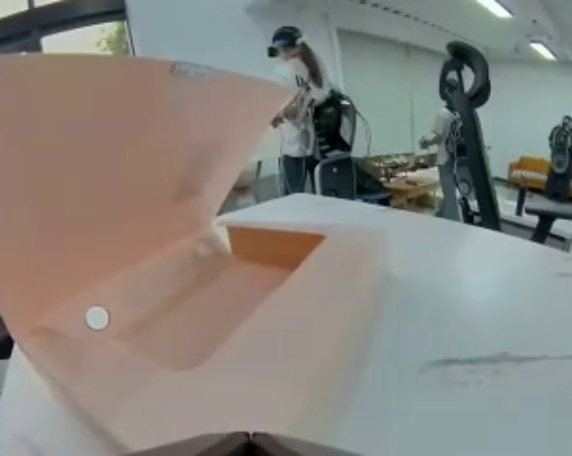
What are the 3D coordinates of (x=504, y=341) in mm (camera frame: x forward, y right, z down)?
(212, 200, 90)

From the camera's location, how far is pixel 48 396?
17.4cm

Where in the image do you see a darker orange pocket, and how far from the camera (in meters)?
[275,252], 0.382 meters

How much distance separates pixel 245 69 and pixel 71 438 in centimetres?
339.3

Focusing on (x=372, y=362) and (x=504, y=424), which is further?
(x=372, y=362)

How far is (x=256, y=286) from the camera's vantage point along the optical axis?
350mm

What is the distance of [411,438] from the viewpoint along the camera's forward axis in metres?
0.142

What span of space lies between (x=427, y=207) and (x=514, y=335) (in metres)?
4.267

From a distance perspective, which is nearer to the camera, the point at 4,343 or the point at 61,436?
the point at 61,436

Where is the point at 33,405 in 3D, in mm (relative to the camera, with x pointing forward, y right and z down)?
(163, -229, 150)

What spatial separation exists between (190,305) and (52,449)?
212mm

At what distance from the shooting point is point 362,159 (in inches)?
150.68

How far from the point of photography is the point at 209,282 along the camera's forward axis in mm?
364

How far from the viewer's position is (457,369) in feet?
0.625

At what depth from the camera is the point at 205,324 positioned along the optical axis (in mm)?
287

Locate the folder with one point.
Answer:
(207, 296)

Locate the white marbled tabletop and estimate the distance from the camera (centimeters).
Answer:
(495,324), 23.5 centimeters

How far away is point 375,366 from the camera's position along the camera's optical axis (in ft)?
0.675

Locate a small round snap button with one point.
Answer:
(99,316)

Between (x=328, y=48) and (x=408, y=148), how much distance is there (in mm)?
2052

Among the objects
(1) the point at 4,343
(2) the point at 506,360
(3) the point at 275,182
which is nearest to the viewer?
(2) the point at 506,360
